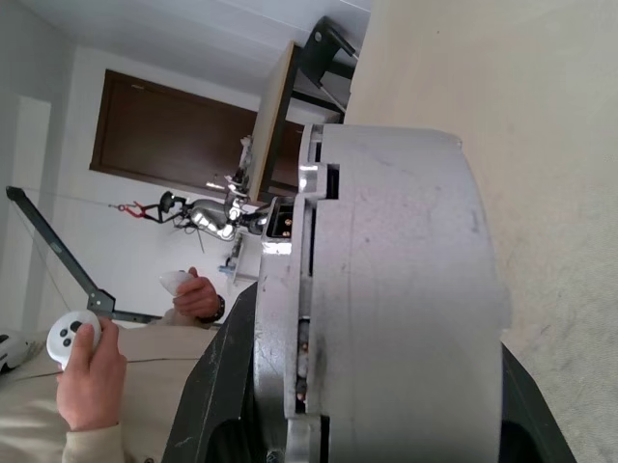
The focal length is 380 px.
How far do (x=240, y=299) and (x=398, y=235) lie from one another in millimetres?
39

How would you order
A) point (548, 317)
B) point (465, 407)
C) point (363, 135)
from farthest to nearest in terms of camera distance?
point (548, 317)
point (363, 135)
point (465, 407)

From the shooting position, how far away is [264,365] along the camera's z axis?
6.4 cm

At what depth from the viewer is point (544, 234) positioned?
0.857 ft

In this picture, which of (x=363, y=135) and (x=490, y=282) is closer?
(x=490, y=282)

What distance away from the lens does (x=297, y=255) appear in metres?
0.063

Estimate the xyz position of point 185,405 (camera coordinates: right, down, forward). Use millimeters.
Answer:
(-20, 30, 64)

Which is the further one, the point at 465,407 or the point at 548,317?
the point at 548,317

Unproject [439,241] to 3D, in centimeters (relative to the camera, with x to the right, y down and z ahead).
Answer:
(2.2, 0.2, 6.1)

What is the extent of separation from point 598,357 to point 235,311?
22.8 cm

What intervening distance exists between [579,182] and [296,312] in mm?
263

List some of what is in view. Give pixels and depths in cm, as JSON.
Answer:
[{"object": "white controller", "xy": [72, 333], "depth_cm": 47.6}]

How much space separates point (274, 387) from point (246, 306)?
2.1 centimetres

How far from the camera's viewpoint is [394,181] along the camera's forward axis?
2.67 inches

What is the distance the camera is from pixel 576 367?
0.220 m

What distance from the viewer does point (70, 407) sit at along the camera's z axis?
454 millimetres

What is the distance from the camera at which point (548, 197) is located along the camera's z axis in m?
0.265

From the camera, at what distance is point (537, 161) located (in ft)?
0.925
